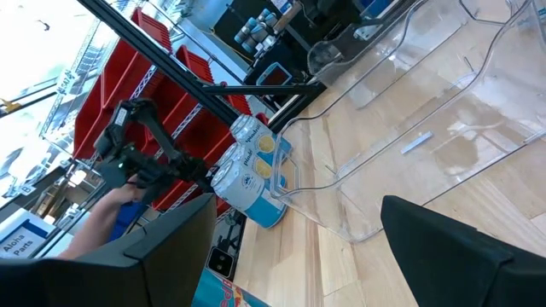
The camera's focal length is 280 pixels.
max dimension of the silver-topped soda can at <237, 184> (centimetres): 13.0
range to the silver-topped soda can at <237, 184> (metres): 0.425
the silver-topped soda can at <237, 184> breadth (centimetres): 6.2
